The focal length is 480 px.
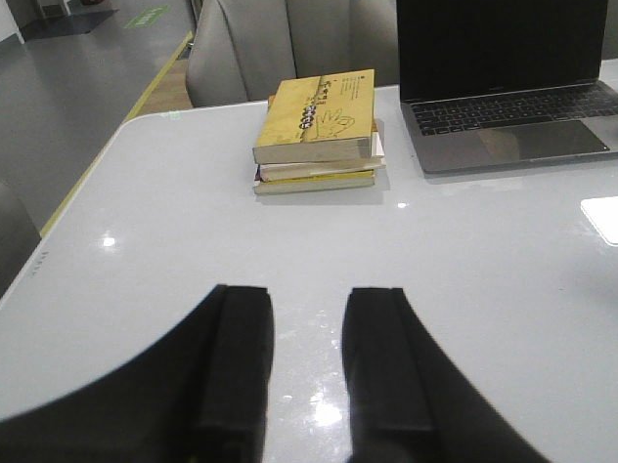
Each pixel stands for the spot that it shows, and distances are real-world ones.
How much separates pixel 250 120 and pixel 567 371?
0.587 metres

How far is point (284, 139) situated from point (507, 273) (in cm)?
29.6

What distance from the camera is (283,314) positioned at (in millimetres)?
450

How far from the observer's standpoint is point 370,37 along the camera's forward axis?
99.3 cm

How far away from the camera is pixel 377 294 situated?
0.366 feet

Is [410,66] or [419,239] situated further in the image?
[410,66]

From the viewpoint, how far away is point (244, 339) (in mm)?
95

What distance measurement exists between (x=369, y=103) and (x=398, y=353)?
571mm

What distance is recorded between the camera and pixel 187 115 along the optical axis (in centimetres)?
83.5

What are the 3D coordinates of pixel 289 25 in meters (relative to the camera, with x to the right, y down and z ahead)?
(-0.042, -0.458, 1.052)

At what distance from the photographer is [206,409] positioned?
0.078 m

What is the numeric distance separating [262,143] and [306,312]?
0.237 metres

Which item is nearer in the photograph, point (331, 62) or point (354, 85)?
point (354, 85)

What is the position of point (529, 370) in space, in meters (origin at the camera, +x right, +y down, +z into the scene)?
(0.169, 0.106, 0.375)

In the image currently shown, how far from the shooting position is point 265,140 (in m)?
0.591

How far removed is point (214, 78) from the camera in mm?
991

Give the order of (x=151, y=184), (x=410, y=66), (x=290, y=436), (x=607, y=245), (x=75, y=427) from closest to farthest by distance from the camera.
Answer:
(x=75, y=427) < (x=290, y=436) < (x=607, y=245) < (x=151, y=184) < (x=410, y=66)

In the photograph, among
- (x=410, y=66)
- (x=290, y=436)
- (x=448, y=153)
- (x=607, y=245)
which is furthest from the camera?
(x=410, y=66)

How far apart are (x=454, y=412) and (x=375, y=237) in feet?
1.466

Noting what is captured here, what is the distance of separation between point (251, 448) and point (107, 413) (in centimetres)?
2.2

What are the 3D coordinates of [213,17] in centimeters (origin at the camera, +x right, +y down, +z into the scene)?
(-20.0, -45.1, 99.5)

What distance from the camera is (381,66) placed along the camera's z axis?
3.275ft

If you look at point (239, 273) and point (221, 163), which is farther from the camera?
point (221, 163)
